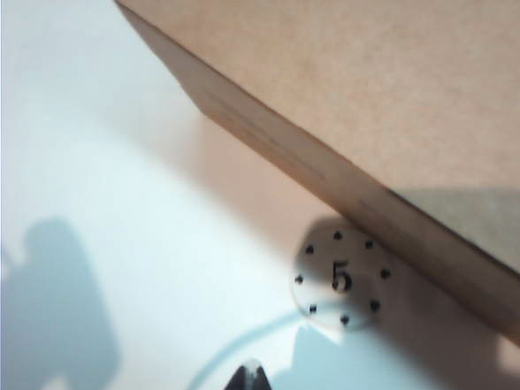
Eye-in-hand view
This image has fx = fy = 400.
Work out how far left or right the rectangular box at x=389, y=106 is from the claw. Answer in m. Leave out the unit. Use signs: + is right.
0.032
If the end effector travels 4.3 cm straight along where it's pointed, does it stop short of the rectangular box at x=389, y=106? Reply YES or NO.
NO
